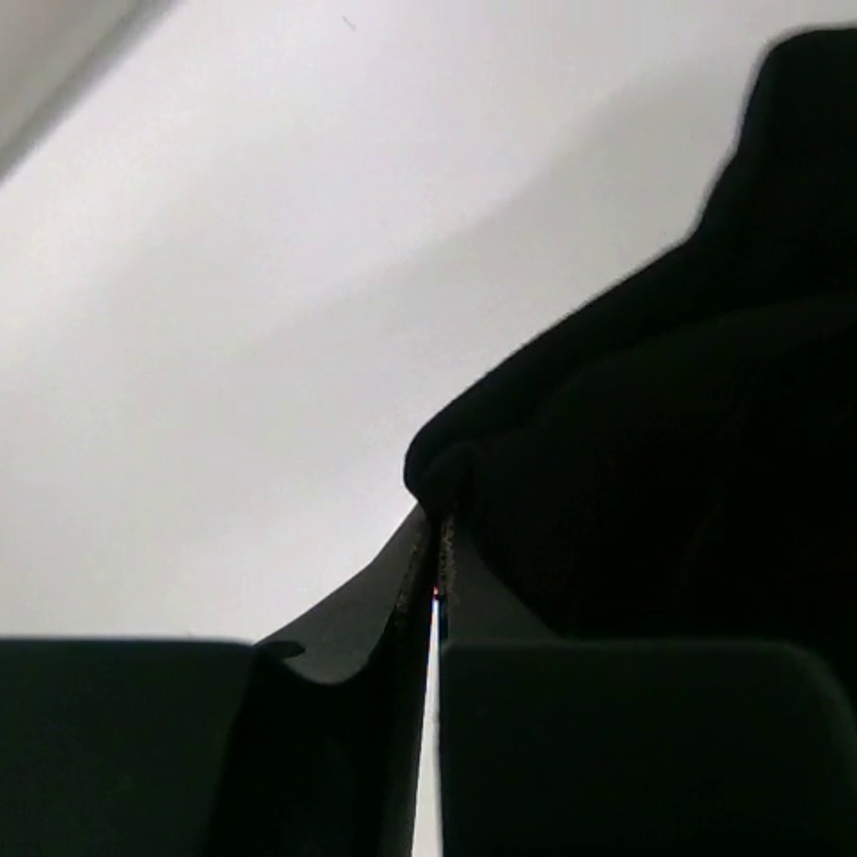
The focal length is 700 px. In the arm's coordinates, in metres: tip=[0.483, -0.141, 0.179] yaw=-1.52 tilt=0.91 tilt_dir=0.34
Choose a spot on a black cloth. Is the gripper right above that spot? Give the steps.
Black cloth: at (781, 427)
Spot straight below the gripper: (583, 465)
Gap right in the picture ≈ 0.073 m
Gap up in the picture ≈ 0.018 m
Picture right, in the arm's axes = (cos(yaw), sin(yaw)) = (cos(-1.52), sin(-1.52)) = (0.051, -0.999)
Picture up, in the arm's axes = (-sin(yaw), cos(yaw)) = (0.999, 0.051)
Move = gap right · picture right + gap up · picture up = 0.073 · (0.051, -0.999) + 0.018 · (0.999, 0.051) = (0.022, -0.072) m
New position = tip + move = (0.483, -0.141) + (0.022, -0.072) = (0.505, -0.213) m
Distance to move = √(0.022² + (-0.072)²) = 0.075 m
Lined up (within 0.02 m)? 0.075 ≥ 0.02, so no
